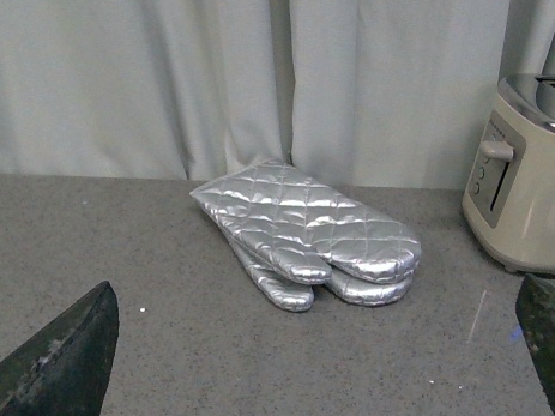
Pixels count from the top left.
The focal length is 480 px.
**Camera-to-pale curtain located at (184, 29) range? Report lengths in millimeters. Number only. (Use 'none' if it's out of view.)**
581

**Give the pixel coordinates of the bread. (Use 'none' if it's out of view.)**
none

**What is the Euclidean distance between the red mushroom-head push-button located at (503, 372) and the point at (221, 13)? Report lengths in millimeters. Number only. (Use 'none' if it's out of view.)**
none

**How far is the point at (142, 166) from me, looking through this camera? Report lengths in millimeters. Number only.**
685

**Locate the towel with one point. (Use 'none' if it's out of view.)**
none

